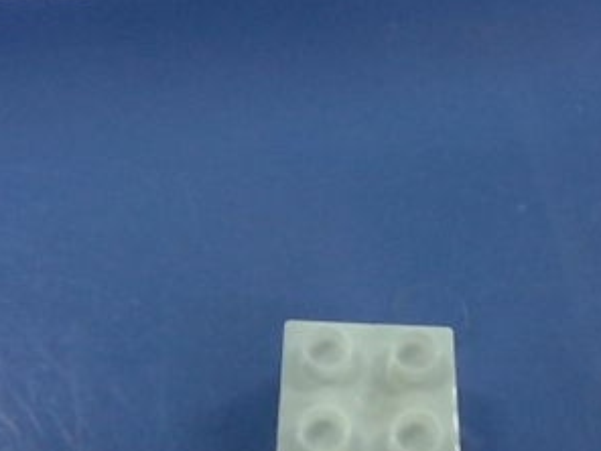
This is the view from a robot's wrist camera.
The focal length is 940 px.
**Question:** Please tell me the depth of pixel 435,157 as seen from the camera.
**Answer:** Roughly 22.8 cm from the viewpoint.

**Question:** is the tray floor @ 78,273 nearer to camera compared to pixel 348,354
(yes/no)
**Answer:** no

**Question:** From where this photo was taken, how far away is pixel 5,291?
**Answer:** I'd say 20.5 cm.

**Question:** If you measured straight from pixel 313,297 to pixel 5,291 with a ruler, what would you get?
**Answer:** It comes to 6.7 cm.

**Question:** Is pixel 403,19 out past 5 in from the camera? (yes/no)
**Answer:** yes

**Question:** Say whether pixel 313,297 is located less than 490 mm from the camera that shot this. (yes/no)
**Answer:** yes

